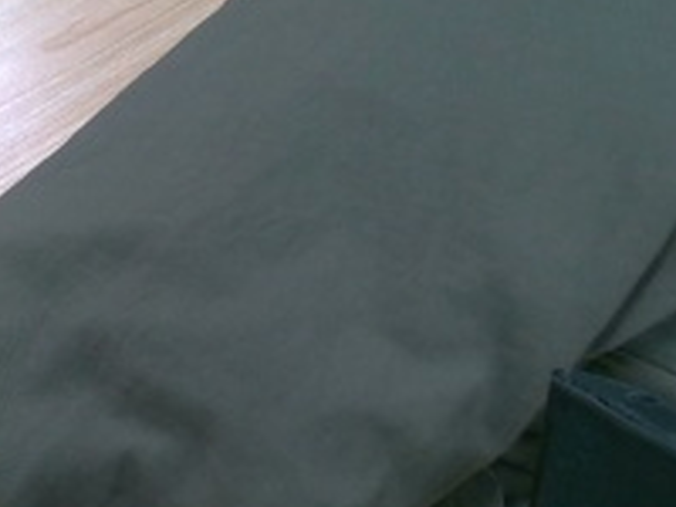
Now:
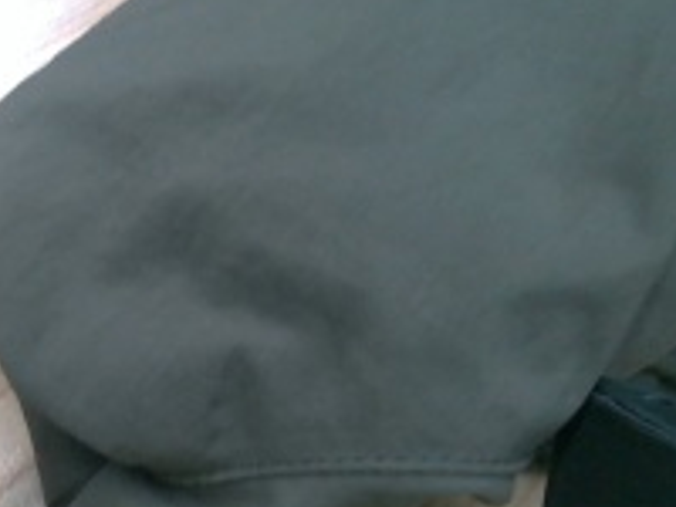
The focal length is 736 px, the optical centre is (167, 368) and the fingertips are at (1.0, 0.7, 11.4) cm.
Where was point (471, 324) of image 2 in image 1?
[294, 439]
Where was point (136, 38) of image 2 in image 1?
[64, 187]
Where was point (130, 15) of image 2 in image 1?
[60, 163]
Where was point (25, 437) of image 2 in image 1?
out of view
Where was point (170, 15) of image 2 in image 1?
[91, 167]
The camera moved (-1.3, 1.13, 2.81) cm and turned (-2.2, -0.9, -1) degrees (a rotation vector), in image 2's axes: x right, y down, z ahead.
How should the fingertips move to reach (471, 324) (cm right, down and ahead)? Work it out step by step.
Match in image 1: (294, 439)
Lens distortion: small
With the camera's turn undone = (294, 439) rotated by (2.2, 0.9, 1) degrees = (305, 413)
Shift in x = 305 - 471 = -166 px
Pixels from centre = 305 - 167 = 138 px
Depth = (focal length × move right - pixels from centre × move ahead) / shift = (736 × (-1.3) - 138 × 2.81) / (-166) = (-956.8 - 387.78) / (-166) = -1344.58 / (-166) = 8.1 cm
Right of the camera = (x - centre x) × depth / focal length = (471 - 167) × 8.1 / 736 = 3.3 cm
Down from the camera = (y - centre y) × depth / focal length = (324 - 368) × 8.1 / 736 = -0.5 cm
From the fingertips = (right, down, depth) - fingertips = (3.3, -0.5, 8.1) - (1.0, 0.7, 11.4) = (2.3, -1.2, -3.3) cm
Between the fingers? no
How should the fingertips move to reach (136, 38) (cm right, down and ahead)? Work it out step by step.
Match in image 1: (64, 187)
Lens distortion: small
With the camera's turn undone = (64, 187) rotated by (2.2, 0.9, 1) degrees = (78, 155)
Shift in y = 155 - 38 = 117 px
Pixels from centre = 155 - 368 = -213 px
Depth = (focal length × move down - pixels from centre × move ahead) / shift = (736 × 1.13 - (-213) × 2.81) / 117 = (831.68 - (-598.53)) / 117 = 1430.21 / 117 = 12.2 cm
Right of the camera = (x - centre x) × depth / focal length = (136 - 167) × 12.2 / 736 = -0.5 cm
Down from the camera = (y - centre y) × depth / focal length = (38 - 368) × 12.2 / 736 = -5.5 cm
From the fingertips = (right, down, depth) - fingertips = (-0.5, -5.5, 12.2) - (1.0, 0.7, 11.4) = (-1.5, -6.2, 0.8) cm
Between the fingers? no
